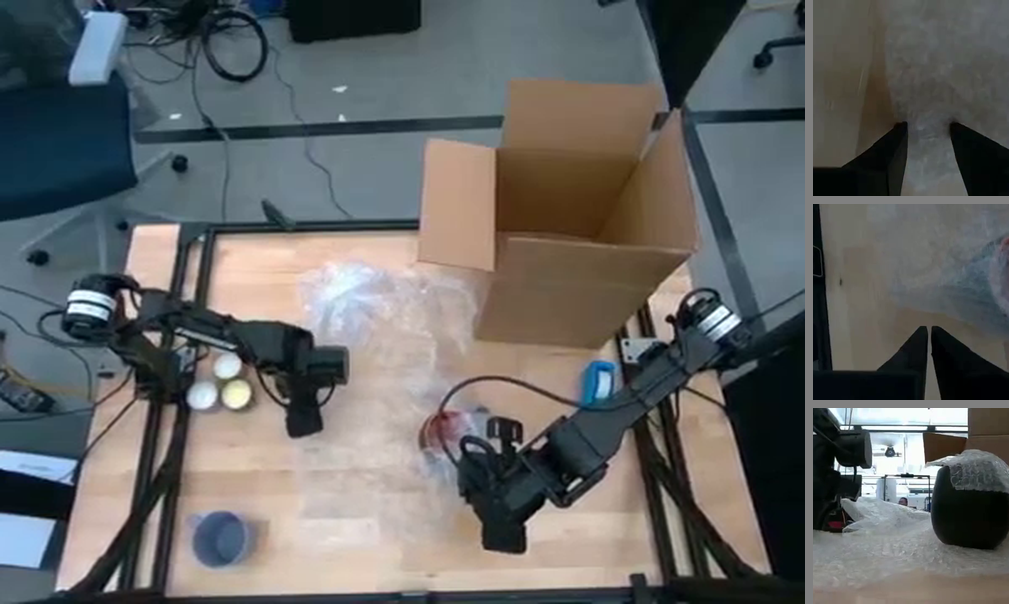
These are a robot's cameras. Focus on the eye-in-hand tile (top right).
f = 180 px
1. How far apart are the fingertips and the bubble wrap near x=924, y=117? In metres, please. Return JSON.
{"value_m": 0.013}
